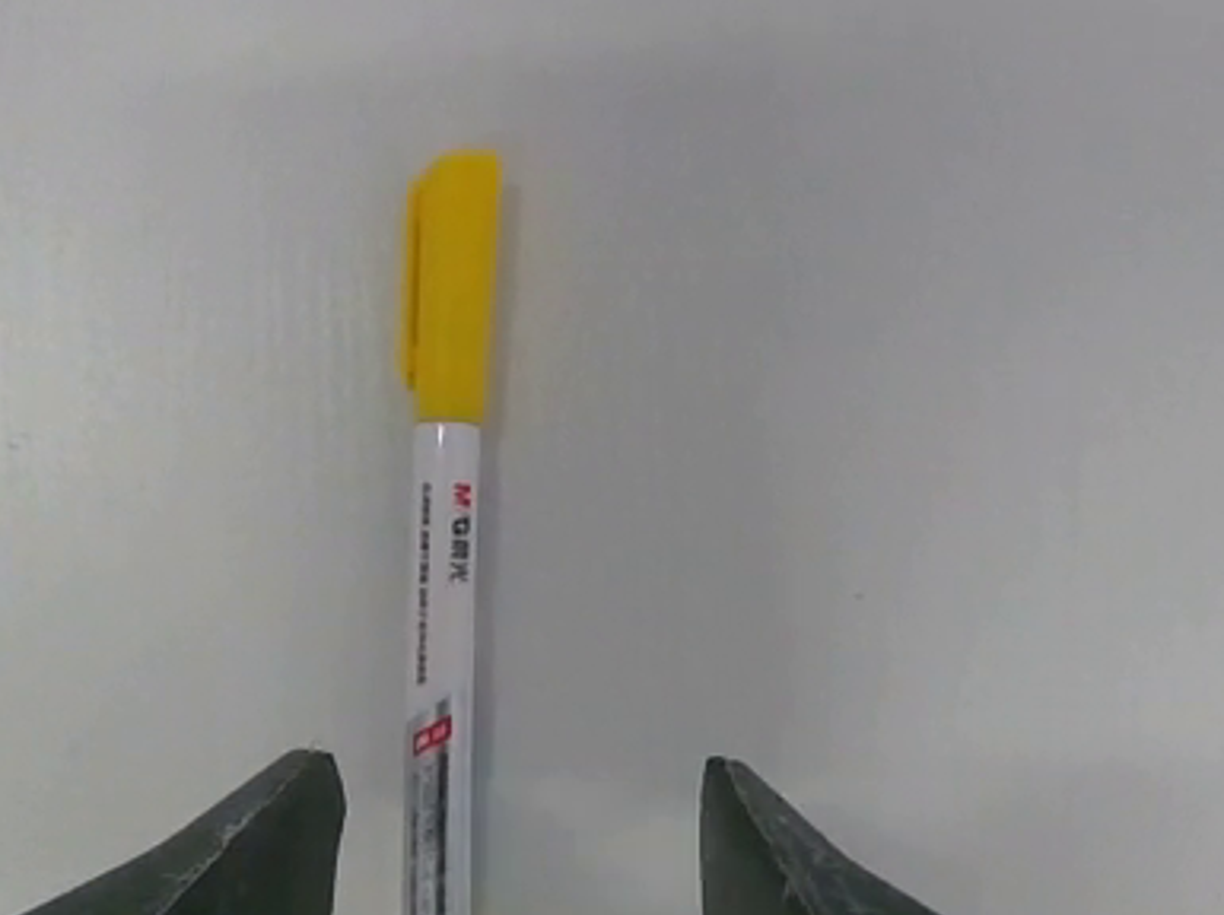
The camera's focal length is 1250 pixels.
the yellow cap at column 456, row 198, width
0.5 in
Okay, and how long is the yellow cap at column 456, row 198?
1.6 in
